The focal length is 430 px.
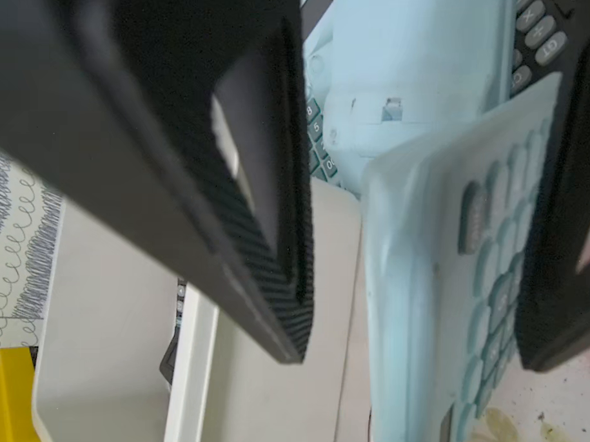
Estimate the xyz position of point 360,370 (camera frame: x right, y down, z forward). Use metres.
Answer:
(0.042, 0.091, 0.275)

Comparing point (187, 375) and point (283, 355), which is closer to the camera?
point (283, 355)

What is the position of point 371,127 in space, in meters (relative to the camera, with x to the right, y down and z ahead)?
(0.045, -0.050, 0.253)

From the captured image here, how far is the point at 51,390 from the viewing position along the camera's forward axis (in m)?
0.420

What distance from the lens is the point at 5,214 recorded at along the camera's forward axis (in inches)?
23.21

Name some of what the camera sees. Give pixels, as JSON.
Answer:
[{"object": "calculator", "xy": [461, 258]}]

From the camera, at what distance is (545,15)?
0.696 feet

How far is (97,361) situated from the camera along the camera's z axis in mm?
439

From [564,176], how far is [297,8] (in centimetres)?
5.8

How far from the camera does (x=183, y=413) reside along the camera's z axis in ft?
0.620

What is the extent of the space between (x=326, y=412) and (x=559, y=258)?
0.206 m

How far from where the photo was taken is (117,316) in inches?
17.67

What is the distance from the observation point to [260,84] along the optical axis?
0.083 m

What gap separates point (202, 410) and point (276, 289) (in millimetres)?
137

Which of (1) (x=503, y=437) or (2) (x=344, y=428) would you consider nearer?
(1) (x=503, y=437)

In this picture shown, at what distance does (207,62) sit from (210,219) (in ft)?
0.053

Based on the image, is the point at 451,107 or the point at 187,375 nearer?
the point at 187,375

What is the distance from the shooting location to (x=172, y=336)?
1.548ft
